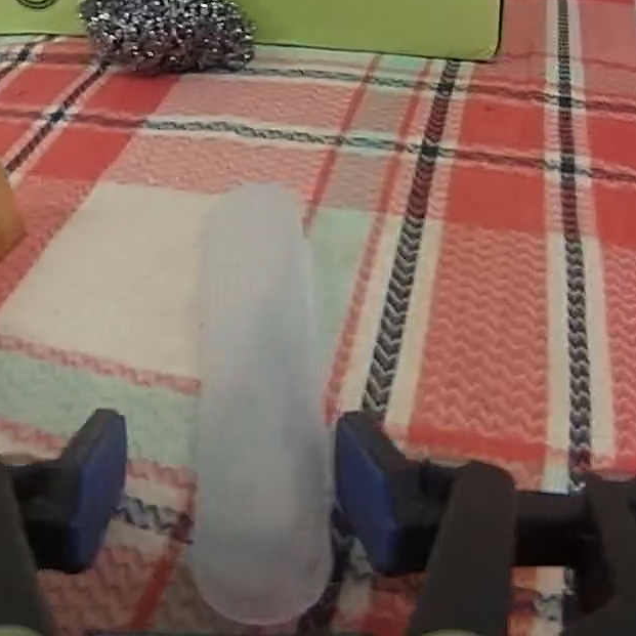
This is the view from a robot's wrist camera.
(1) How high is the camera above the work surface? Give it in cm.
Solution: 14.5
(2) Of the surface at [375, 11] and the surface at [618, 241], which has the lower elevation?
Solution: surface at [618, 241]
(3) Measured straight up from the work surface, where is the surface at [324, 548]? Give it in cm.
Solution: 1.8
